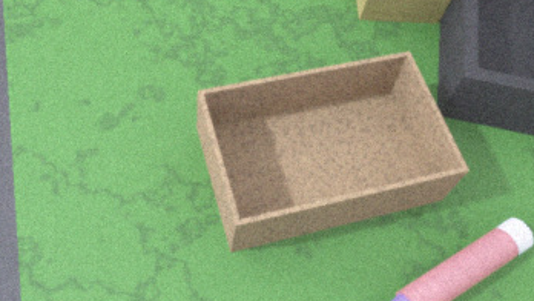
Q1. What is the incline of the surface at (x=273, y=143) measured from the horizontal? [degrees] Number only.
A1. 0

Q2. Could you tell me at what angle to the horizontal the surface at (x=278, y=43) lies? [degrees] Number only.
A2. 0

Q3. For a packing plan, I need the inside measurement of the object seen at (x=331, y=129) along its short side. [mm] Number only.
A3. 76

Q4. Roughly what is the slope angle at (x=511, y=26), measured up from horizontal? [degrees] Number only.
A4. 0

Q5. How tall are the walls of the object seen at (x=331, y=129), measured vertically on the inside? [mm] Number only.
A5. 39

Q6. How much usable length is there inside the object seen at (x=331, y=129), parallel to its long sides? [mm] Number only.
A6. 125

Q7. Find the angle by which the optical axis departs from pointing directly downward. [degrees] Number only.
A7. 28

